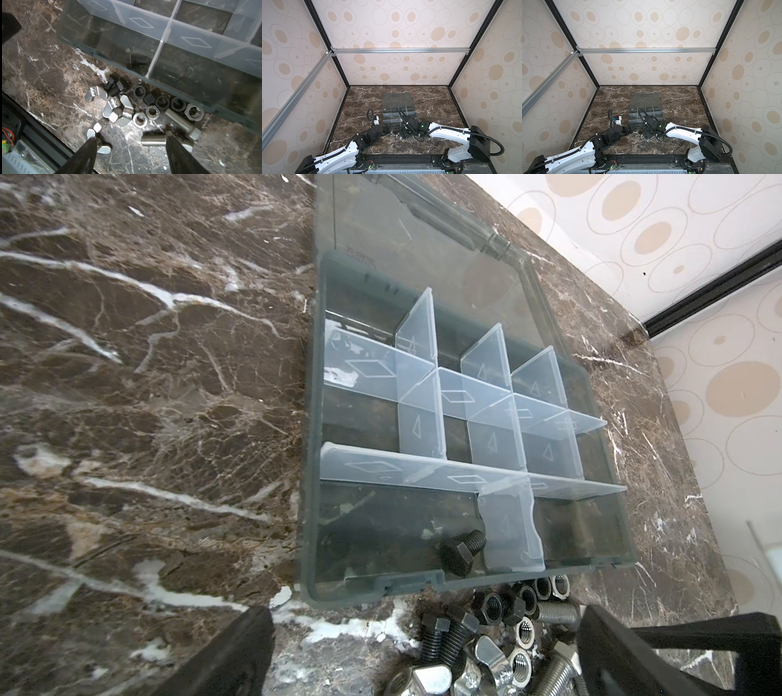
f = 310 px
Operator: How far forward must the end effector still travel before its fingertips draw even with the containers at (x=415, y=465) in cm? Round it.
Robot: The containers at (x=415, y=465) are 10 cm ahead.
